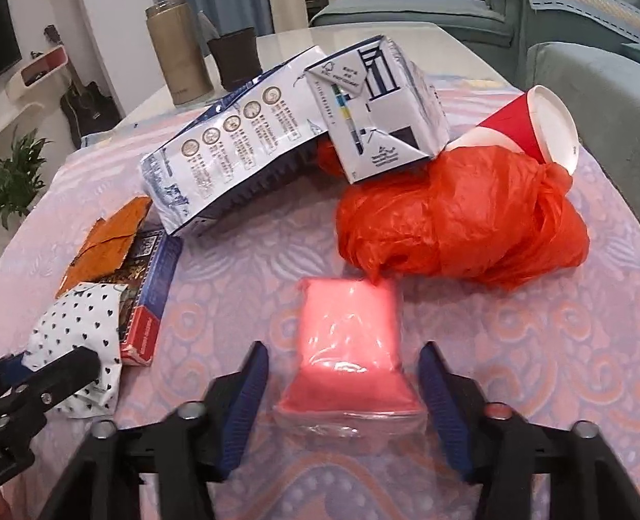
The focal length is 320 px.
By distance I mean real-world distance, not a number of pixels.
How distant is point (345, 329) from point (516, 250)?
0.076 meters

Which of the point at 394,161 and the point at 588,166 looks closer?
the point at 394,161

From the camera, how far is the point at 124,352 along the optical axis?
13.2 centimetres

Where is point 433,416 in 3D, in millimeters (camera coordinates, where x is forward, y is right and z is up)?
(89, 36, -51)

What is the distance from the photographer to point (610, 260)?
5.05 inches

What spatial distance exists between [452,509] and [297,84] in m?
0.210

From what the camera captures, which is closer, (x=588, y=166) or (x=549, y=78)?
(x=588, y=166)

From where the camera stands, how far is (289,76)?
157 millimetres

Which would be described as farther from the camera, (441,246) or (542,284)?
(542,284)

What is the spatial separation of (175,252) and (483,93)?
339 mm

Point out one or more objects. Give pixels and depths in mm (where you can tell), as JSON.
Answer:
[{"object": "red plastic bag", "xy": [455, 217], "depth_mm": 107}, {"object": "heart wrapper", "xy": [76, 329]}, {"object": "pink plastic packet", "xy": [347, 329], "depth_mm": 118}, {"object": "red paper cup", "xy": [538, 123], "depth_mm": 117}, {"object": "small box", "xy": [149, 288], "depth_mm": 156}]

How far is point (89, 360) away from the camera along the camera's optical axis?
119 millimetres

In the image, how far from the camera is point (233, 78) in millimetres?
413

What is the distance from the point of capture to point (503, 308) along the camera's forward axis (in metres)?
0.129

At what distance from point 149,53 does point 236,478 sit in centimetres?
227.2

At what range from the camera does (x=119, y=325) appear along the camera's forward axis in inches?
5.53

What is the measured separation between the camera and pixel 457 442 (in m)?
0.068

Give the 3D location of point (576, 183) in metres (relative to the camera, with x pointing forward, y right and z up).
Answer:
(0.170, 0.184, 0.059)
